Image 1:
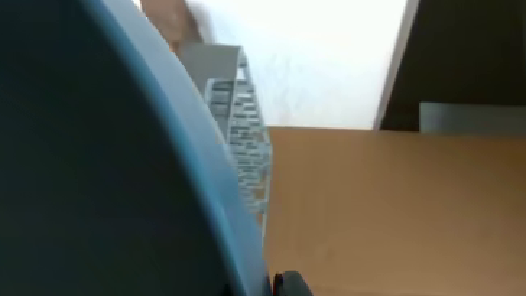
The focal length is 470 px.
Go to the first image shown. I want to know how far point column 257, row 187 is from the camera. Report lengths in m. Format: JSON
{"answer_m": 1.077}
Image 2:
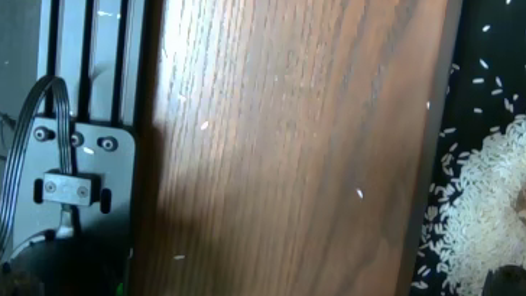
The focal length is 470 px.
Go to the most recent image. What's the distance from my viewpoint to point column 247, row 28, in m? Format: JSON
{"answer_m": 0.282}
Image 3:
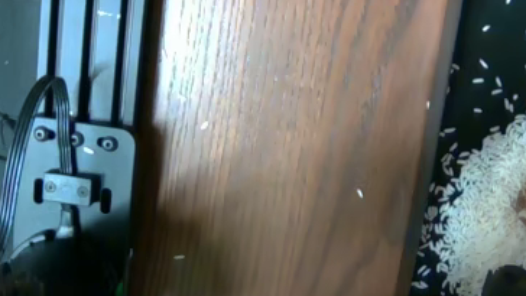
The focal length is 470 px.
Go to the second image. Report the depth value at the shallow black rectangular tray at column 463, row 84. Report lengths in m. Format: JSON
{"answer_m": 0.283}
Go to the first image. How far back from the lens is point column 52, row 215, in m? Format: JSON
{"answer_m": 0.123}
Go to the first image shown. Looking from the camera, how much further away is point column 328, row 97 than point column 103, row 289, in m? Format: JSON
{"answer_m": 0.981}
